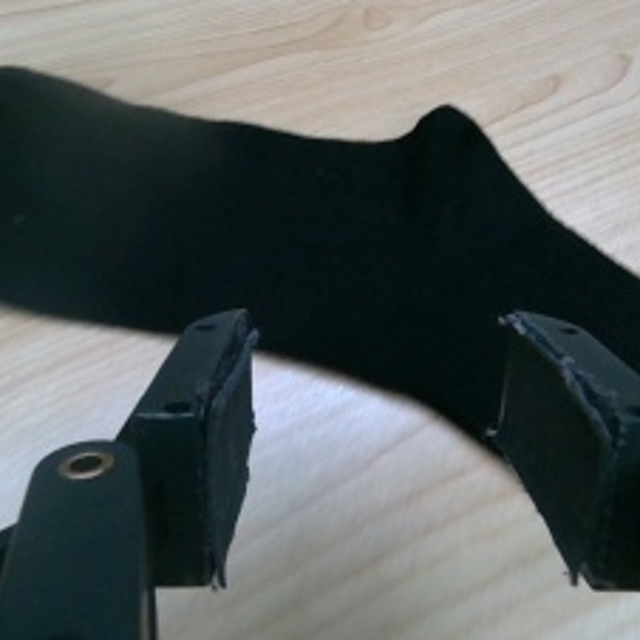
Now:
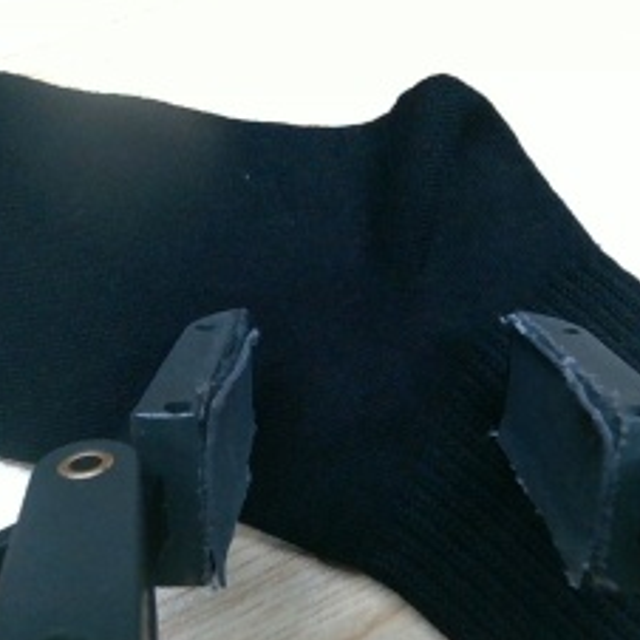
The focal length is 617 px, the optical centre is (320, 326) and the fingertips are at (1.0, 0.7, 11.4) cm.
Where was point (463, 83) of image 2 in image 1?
[460, 112]
